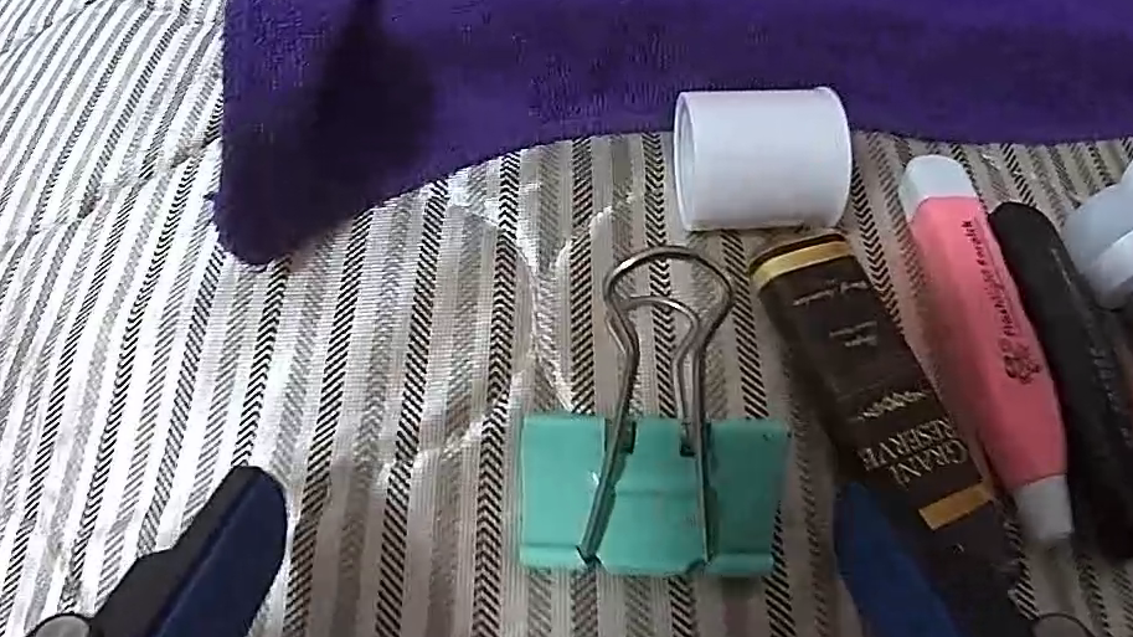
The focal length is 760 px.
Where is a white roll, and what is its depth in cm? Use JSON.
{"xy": [765, 160], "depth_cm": 13.7}
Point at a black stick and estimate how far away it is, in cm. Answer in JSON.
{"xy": [1081, 378], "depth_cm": 12.1}
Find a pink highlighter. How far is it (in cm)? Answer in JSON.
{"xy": [988, 340], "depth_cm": 12.8}
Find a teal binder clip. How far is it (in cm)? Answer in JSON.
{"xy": [655, 502], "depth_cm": 11.3}
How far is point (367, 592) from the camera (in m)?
0.116
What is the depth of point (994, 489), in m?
0.122
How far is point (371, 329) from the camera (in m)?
0.145
